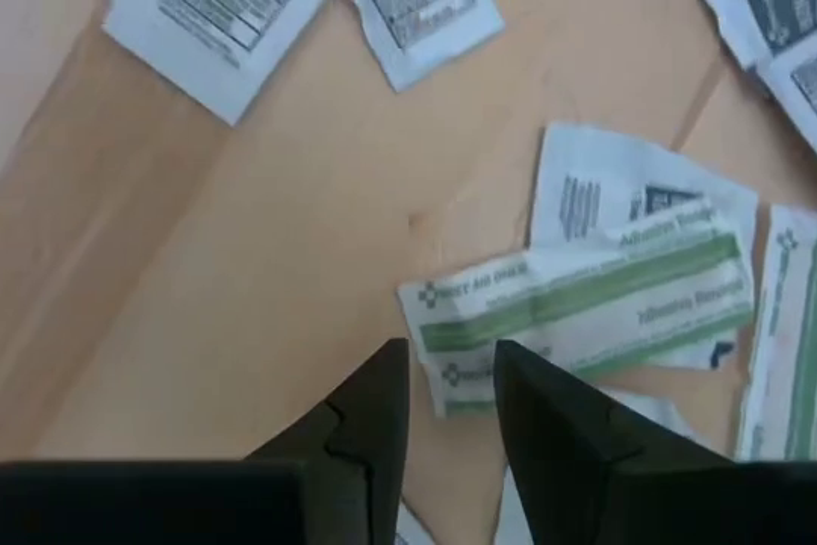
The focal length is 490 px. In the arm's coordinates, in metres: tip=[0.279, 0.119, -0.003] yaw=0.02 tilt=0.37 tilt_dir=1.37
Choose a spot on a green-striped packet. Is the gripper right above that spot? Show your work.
Green-striped packet: at (444, 324)
Going straight down, the gripper lands at: (449, 354)
Offset right in the picture ~ -0.002 m
Offset up in the picture ~ 0.007 m
Picture right, in the arm's axes = (cos(yaw), sin(yaw)) = (cos(0.02), sin(0.02)) = (1.000, 0.020)
Picture up, in the arm's axes = (-sin(yaw), cos(yaw)) = (-0.020, 1.000)
Move = offset right * picture right + offset up * picture up = -0.002 * (1.000, 0.020) + 0.007 * (-0.020, 1.000) = (-0.002, 0.007) m
Target = tip + move = (0.279, 0.119) + (-0.002, 0.007) = (0.277, 0.126) m
Distance to move = sqrt((-0.002)**2 + 0.007**2) = 0.007 m
Lined up (within 0.02 m)? 0.007 < 0.02, so yes
